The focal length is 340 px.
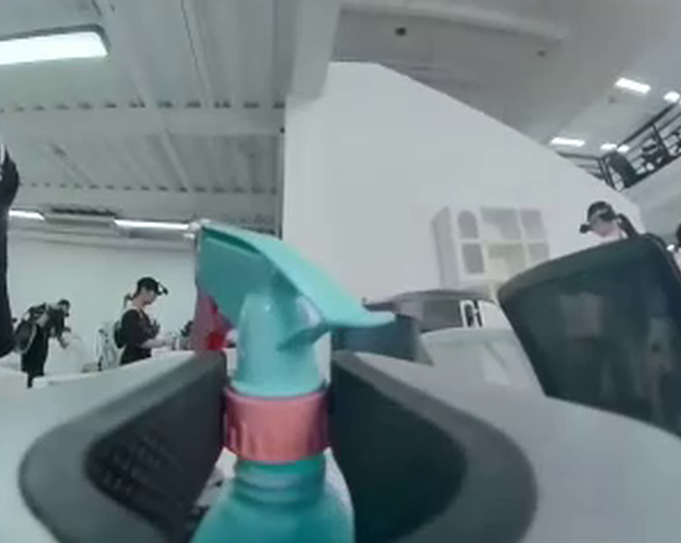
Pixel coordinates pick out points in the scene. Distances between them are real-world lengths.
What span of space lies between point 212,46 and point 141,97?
2.780 feet

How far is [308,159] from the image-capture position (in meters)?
1.939

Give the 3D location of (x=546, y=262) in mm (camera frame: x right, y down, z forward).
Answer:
(364, -3, 593)

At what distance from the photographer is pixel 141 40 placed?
1599 millimetres

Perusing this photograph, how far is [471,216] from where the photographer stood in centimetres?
281.5

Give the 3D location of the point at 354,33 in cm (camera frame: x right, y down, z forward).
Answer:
(32.0, -347.5, 436.1)

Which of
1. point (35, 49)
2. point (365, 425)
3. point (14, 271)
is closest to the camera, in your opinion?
point (365, 425)

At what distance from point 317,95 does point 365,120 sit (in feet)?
3.538

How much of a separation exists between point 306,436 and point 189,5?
2158mm

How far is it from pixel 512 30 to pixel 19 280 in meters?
8.654

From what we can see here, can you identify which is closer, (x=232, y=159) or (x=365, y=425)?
(x=365, y=425)

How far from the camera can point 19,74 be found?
164.7 centimetres

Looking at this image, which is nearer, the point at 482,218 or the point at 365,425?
the point at 365,425

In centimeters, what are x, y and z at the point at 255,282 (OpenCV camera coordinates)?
(-2.6, 0.4, 10.8)

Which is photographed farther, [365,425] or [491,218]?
[491,218]

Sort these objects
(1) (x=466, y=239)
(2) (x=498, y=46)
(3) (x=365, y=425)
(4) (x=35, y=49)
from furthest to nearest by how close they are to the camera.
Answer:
1. (2) (x=498, y=46)
2. (1) (x=466, y=239)
3. (4) (x=35, y=49)
4. (3) (x=365, y=425)

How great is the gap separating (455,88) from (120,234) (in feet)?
19.721

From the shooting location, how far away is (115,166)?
126.47 inches

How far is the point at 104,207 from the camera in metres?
3.940

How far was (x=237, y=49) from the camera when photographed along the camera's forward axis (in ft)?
5.938

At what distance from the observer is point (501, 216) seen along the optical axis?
9.470 feet

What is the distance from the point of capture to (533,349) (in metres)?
0.772

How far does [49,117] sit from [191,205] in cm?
207.4
